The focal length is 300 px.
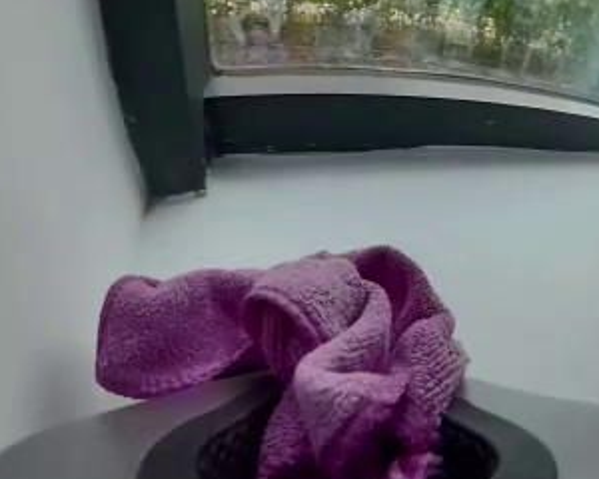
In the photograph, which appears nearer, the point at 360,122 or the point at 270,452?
the point at 270,452

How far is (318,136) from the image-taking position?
0.249 metres

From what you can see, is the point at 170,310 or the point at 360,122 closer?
the point at 170,310

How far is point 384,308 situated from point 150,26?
0.179 metres

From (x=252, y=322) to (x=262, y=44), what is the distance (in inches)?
11.06

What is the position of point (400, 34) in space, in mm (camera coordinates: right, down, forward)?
(106, -225, 275)

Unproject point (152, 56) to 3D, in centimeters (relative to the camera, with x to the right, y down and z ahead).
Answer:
(-8.5, -10.1, 14.7)

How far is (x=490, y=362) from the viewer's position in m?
0.131

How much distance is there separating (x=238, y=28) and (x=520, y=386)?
0.350 m

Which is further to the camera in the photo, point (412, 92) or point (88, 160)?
point (412, 92)

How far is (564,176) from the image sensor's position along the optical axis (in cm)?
25.3

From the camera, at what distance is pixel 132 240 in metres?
0.179

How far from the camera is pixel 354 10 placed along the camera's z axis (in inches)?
10.07

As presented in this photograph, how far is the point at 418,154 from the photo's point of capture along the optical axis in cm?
26.4

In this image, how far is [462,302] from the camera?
0.511 feet

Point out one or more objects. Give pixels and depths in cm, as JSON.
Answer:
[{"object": "purple cloth", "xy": [330, 346], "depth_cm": 7.2}]

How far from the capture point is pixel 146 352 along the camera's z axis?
0.279ft

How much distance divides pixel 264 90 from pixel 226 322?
0.200 meters
